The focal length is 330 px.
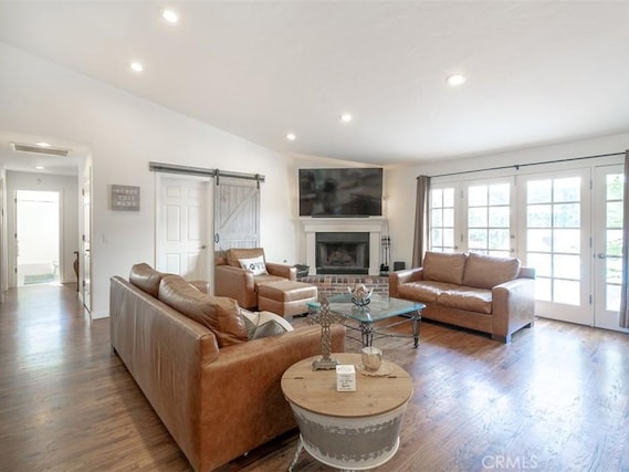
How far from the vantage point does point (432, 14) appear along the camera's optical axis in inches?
88.2

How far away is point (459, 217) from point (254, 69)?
380 centimetres

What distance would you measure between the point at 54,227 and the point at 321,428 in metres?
9.19

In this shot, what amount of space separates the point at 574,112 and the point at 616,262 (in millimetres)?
1853

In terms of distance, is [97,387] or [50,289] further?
[50,289]

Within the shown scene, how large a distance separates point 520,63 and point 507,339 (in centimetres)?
263

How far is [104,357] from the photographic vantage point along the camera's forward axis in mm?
3032

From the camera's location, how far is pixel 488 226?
16.3 ft

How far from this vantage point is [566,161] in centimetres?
420

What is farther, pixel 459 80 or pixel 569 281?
pixel 569 281

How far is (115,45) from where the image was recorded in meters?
3.32

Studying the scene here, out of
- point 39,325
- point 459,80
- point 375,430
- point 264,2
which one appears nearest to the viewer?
point 375,430

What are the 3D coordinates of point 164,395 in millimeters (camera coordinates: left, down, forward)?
(850, 899, 1851)

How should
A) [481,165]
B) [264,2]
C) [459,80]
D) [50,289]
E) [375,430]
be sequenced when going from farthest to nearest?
1. [50,289]
2. [481,165]
3. [459,80]
4. [264,2]
5. [375,430]

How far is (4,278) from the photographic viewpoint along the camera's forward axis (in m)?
6.09

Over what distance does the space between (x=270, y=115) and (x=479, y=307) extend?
349cm

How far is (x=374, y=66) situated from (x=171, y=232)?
148 inches

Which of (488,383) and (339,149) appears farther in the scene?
(339,149)

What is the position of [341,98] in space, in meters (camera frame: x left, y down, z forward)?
(-0.29, -1.52, 3.67)

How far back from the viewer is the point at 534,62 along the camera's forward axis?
2.63 meters

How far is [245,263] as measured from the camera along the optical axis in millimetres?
5066

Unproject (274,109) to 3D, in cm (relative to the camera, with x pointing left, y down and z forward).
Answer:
(51, -162, 423)

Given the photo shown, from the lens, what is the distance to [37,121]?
375 centimetres
